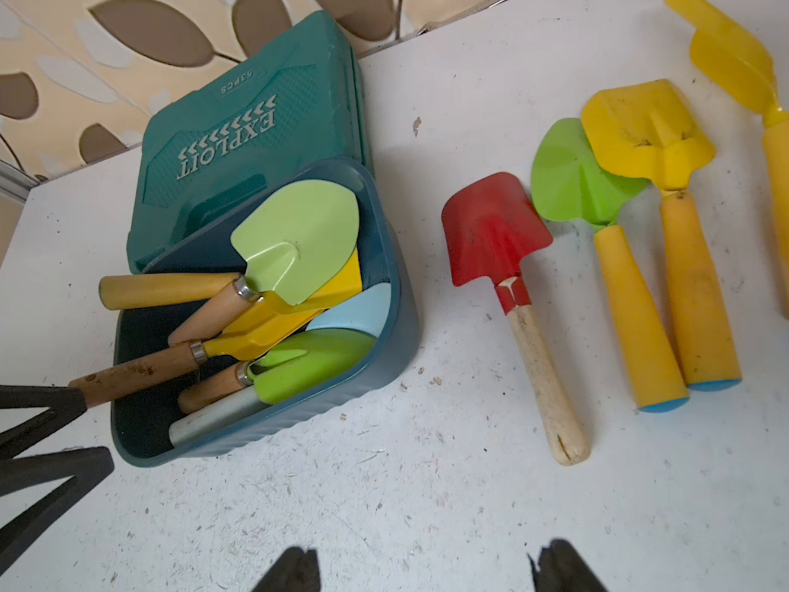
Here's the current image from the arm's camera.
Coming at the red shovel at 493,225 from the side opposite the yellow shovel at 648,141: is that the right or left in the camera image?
left

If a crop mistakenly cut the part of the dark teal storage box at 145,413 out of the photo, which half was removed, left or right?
left

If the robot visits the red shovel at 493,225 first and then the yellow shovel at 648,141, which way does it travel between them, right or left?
right

